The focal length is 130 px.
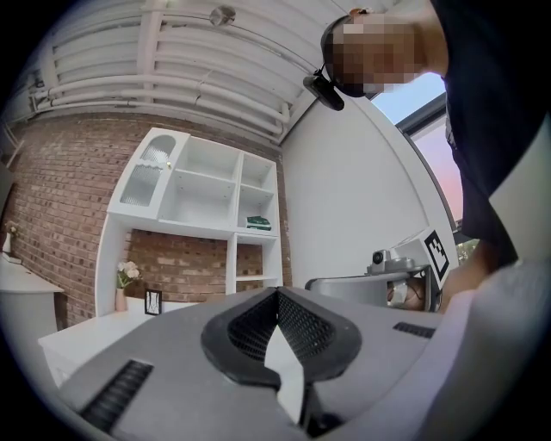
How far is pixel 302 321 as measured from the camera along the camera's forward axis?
71mm

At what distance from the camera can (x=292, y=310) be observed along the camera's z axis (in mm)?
83

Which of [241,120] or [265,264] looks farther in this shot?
[241,120]

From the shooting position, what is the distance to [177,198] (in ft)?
2.55

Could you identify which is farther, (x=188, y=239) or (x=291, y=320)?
(x=188, y=239)

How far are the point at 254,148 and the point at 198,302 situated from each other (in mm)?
1651

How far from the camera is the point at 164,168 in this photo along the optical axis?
57.7 centimetres

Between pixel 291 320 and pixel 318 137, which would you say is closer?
pixel 291 320

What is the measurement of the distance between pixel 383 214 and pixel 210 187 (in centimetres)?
109.3

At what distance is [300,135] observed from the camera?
1387 mm

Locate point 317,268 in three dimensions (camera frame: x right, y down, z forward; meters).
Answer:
(0.315, 0.370, 0.951)

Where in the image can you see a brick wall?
(52, 207)

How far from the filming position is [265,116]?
4.247ft

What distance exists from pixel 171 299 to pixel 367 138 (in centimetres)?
171.6

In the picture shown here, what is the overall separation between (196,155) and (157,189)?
20.12 inches

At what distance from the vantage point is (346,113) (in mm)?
854

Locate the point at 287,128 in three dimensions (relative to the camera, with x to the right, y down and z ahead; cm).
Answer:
(12.7, -113.2, 139.5)

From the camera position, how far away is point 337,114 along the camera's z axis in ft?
3.06
